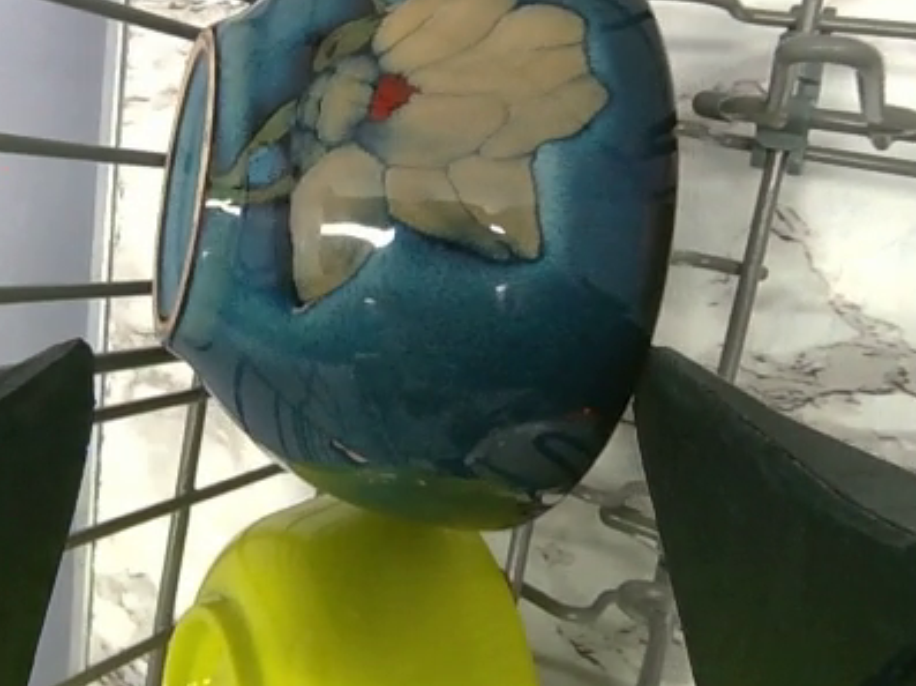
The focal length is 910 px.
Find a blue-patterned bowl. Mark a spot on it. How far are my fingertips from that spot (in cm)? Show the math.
Where the fingertips would meet: pixel (363, 366), depth ≈ 14.9 cm
Blue-patterned bowl: pixel (425, 165), depth ≈ 12.3 cm
Ahead = object depth − fingertip depth = 12.3 − 14.9 = -2.6 cm
Right of the fingertips ≈ 1.0 cm
Down from the fingertips ≈ -3.0 cm
Straight-line distance = √(ahead² + right² + down²) = √((-2.6)² + 1.0² + (-3.0)²) = 4.1 cm
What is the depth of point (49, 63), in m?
0.39
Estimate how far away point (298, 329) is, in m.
0.13
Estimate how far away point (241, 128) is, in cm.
13.7
